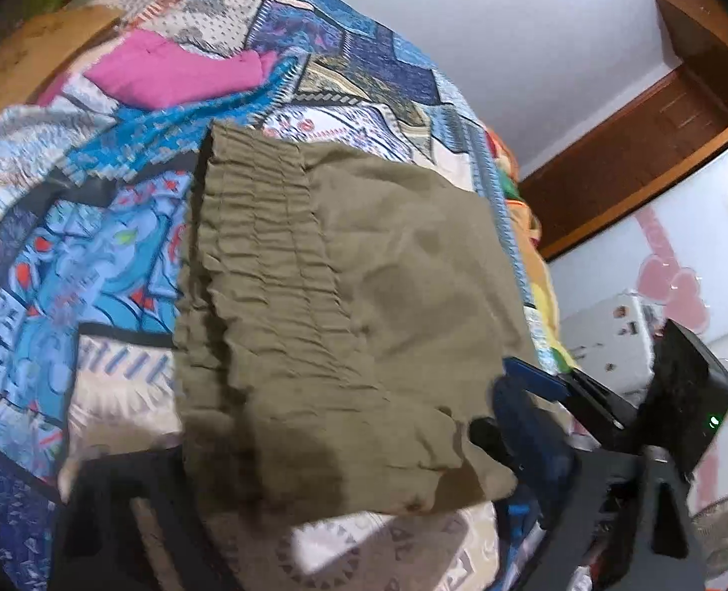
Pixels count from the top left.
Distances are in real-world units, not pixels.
Input: Please determine how far apart the point at 450,409 and the point at 555,84 are. Roughly is fine. Don't use digits.
Output: two thousand one hundred ninety-seven millimetres
Input: Camera distance of the point at 155,341? Roughly is fine. Don't use digits.
Output: one hundred eight millimetres
Input: Does the camera see the point at 268,214 at a greater distance than the point at 221,307?
Output: yes
Input: Which is the more distant of the point at 253,60 and the point at 327,337?
Output: the point at 253,60
Input: From the camera, how far is the point at 555,84? Roughly is fine. Don't use digits.
Output: one thousand three hundred thirty-one millimetres
